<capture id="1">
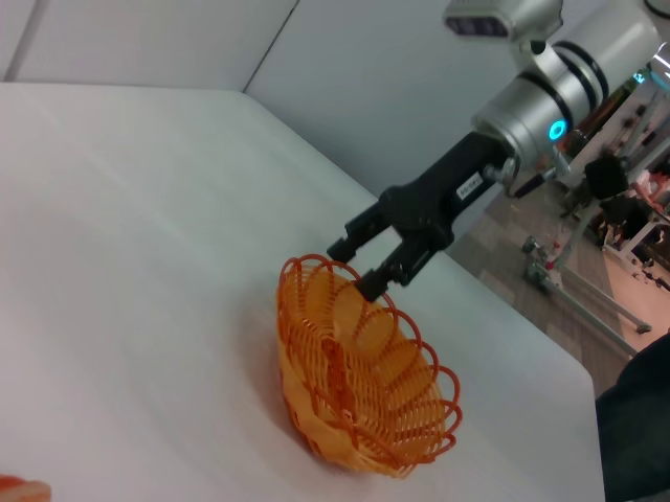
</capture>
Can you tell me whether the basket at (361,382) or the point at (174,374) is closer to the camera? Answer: point at (174,374)
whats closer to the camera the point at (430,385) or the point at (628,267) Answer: point at (430,385)
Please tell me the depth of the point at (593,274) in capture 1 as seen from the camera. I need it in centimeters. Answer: 398.4
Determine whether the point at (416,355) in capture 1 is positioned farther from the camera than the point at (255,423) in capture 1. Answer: yes
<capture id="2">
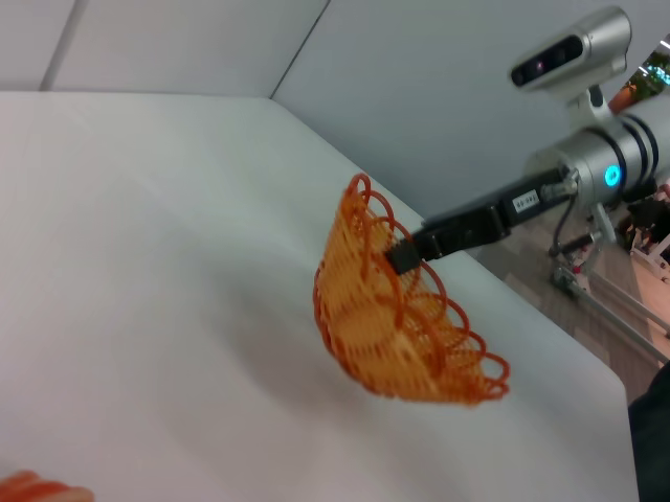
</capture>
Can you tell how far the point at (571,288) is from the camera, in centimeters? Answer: 331.0
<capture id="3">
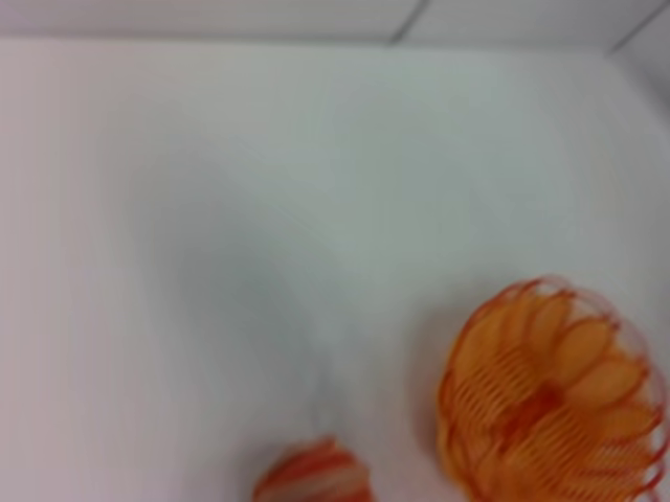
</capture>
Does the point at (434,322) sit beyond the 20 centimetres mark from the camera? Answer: yes
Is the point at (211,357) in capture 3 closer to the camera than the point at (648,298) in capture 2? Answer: yes
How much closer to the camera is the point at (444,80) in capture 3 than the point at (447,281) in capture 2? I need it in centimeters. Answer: 12.4
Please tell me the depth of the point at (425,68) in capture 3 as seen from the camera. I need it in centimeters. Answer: 58.8
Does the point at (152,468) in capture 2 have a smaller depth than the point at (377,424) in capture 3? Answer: yes
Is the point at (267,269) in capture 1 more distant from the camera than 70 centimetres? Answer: no
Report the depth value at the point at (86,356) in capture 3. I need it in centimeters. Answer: 29.2
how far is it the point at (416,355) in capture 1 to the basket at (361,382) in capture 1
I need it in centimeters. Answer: 4.6
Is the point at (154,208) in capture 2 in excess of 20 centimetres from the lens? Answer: yes
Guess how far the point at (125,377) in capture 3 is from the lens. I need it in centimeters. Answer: 29.6
